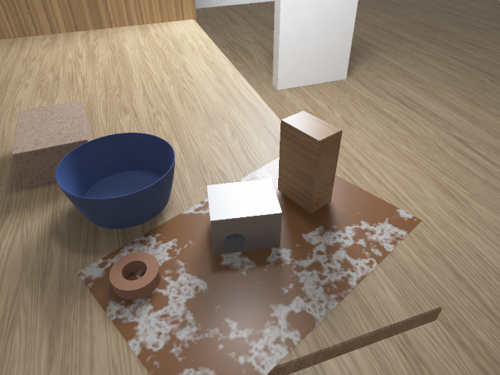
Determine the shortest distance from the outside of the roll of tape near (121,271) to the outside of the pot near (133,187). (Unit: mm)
64
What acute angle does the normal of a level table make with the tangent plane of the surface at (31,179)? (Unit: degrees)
0
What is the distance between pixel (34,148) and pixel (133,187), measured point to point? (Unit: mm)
172
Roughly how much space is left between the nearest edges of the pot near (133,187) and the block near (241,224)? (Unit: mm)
63
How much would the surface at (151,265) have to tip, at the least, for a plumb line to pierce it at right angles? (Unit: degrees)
0
